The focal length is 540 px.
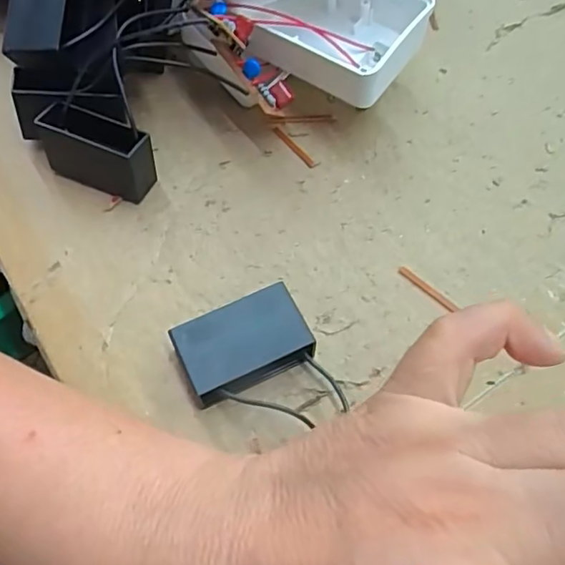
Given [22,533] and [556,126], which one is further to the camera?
[556,126]

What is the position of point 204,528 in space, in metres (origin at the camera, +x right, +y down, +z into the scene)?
(-0.019, 0.060, 0.132)

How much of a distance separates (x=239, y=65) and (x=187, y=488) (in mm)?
192

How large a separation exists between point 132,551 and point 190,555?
0.050 feet

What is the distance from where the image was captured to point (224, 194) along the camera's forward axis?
0.837ft

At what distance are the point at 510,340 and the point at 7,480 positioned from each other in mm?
137

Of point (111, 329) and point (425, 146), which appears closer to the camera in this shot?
point (111, 329)

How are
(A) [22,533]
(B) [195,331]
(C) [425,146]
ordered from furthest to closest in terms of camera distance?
1. (C) [425,146]
2. (B) [195,331]
3. (A) [22,533]

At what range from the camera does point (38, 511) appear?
0.139 m

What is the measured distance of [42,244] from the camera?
24.2 centimetres

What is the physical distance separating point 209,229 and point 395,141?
4.10 inches

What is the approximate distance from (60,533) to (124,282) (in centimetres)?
11.4

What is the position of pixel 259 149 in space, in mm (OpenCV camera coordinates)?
(-12, -66, 270)

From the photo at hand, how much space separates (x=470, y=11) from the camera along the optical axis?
1.051ft

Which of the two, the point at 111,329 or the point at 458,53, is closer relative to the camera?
the point at 111,329

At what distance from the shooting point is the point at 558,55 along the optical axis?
0.301m

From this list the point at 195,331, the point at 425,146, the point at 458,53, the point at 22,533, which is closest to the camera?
the point at 22,533

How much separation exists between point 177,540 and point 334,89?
199 mm

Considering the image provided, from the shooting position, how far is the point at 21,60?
24.7cm

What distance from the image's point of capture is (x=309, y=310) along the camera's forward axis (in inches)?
8.81

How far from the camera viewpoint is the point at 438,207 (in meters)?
0.251

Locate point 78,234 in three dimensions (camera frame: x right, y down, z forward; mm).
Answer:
(-92, -22, 244)

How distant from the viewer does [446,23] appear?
315mm
